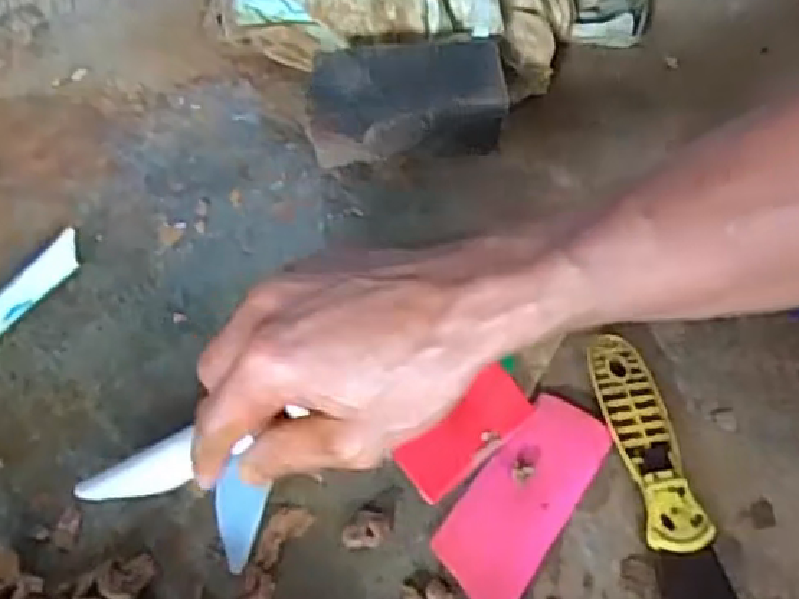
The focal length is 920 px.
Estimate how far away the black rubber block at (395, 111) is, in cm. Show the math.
Opposite edges: (305, 111), (508, 87)
Physical size ≈ 12.8 cm
Size in the image = √((508 - 305)² + (111 - 87)²) = 204 px
Distance from the camera = focal length · physical size / size in the image = 920 · 12.8 / 204 = 57.7 cm
